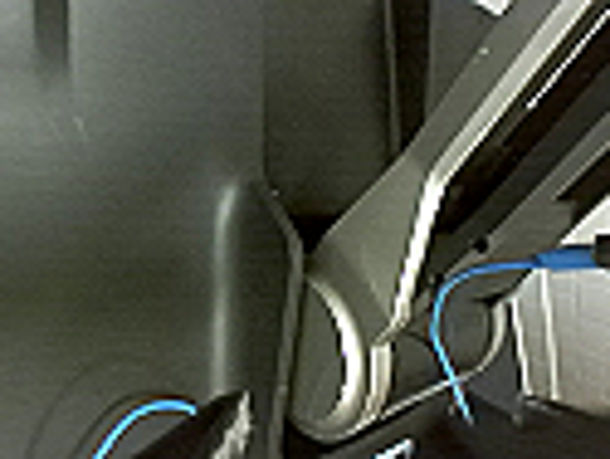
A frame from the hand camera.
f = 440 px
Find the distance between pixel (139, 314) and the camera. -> Around 10.0 inches
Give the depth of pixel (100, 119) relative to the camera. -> Around 9.1 inches
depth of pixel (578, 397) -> Around 59.7 inches
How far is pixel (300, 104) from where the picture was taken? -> Around 14.4 inches
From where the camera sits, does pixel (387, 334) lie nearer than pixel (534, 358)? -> Yes
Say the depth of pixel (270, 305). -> Around 11.1 inches
